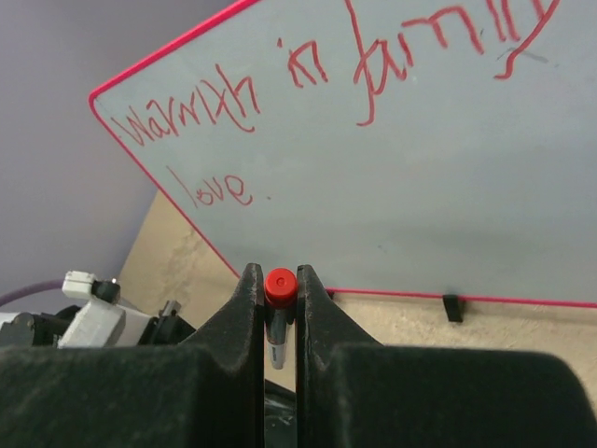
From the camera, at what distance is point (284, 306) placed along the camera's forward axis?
0.10m

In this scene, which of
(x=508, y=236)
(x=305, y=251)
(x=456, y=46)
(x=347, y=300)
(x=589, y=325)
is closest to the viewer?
(x=456, y=46)

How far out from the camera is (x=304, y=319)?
96 millimetres

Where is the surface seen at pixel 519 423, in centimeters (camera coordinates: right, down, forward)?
(1.7, 1.5, 3.1)

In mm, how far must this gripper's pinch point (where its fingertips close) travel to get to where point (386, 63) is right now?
161

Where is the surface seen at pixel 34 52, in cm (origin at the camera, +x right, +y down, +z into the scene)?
(-44.6, -29.0, 66.9)

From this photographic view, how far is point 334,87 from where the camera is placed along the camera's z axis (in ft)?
0.86

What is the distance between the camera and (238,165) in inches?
14.37

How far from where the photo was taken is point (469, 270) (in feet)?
1.11

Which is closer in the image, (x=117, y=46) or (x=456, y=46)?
(x=456, y=46)

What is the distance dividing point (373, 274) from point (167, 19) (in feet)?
2.37

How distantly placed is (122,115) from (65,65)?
1.452 feet

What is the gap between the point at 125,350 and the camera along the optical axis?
3.4 centimetres

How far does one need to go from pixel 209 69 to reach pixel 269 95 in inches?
1.96

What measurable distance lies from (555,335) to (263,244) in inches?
11.17

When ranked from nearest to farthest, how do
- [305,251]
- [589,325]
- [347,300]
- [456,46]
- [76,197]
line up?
1. [456,46]
2. [589,325]
3. [305,251]
4. [347,300]
5. [76,197]

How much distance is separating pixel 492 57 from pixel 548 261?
164 millimetres

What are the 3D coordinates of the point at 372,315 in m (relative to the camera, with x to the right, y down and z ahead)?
(0.080, 0.098, 0.439)

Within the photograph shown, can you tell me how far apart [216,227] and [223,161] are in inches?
4.57

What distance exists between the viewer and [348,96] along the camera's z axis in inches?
10.40

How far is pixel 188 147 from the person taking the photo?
1.238ft

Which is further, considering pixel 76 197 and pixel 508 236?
pixel 76 197

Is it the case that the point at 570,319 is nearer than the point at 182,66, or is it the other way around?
the point at 182,66

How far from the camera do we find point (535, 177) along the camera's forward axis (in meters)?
0.25

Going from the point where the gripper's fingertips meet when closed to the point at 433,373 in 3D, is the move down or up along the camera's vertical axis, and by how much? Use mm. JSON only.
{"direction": "up", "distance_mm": 16}

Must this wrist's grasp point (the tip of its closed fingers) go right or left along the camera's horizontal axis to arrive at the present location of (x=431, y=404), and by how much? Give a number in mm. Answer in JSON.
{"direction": "right", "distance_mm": 17}

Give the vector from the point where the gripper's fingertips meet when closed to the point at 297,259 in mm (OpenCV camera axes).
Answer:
(4, 10, 294)
